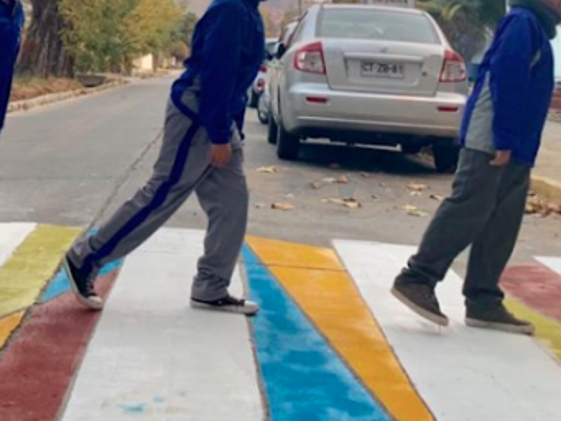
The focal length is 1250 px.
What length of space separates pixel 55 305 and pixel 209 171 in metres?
0.89

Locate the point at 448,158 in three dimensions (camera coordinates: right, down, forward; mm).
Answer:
(1634, -517, 12663)

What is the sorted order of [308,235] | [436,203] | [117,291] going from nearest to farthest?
[117,291]
[308,235]
[436,203]

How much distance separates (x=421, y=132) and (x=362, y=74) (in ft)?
2.52

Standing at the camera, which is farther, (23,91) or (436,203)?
(23,91)

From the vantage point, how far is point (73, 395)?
13.3 feet

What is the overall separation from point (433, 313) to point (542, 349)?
448 millimetres

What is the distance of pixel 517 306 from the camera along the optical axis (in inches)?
244

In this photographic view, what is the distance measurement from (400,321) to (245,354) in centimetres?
106

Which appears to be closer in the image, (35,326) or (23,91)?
(35,326)

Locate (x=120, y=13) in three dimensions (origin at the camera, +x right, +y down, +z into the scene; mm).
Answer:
(-5460, -6772, 42666)

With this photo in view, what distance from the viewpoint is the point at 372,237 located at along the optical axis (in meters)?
8.27

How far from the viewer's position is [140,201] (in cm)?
534

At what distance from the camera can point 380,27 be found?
41.9ft

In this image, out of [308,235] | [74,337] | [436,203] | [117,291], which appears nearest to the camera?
[74,337]

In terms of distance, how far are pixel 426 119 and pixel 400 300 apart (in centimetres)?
661

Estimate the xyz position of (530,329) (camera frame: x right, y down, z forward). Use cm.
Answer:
(105, 50, 554)

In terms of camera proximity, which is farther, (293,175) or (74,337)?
(293,175)

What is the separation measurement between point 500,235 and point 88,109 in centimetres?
1999

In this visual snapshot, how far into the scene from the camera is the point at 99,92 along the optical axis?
130ft

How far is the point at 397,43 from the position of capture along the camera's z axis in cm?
1212

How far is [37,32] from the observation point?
40.0m

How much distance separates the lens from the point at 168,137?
5382mm
